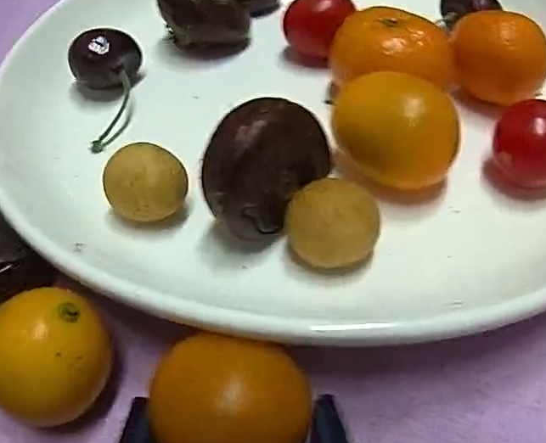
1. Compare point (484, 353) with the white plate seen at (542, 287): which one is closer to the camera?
The white plate seen at (542, 287).
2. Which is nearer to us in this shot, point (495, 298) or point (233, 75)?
Point (495, 298).
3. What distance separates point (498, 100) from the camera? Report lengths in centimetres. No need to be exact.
18 cm.
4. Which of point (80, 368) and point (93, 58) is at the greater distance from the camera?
Point (93, 58).
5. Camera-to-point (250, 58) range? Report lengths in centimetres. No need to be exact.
22 cm.
